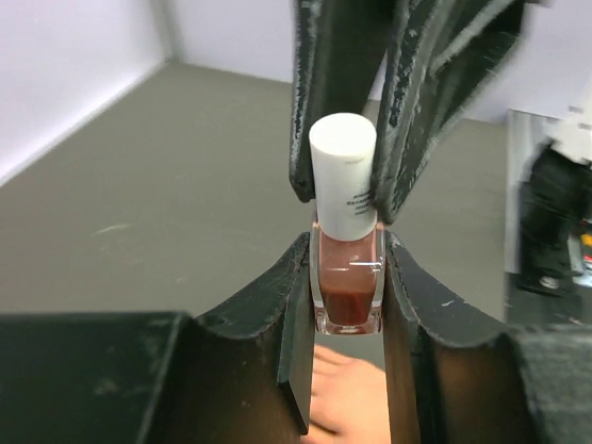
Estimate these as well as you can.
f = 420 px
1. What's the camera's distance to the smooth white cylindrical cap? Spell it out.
ten centimetres
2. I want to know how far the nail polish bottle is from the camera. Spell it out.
eleven centimetres
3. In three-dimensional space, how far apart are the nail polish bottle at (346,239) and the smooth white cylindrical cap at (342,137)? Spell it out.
three centimetres
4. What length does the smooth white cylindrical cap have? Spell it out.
three centimetres
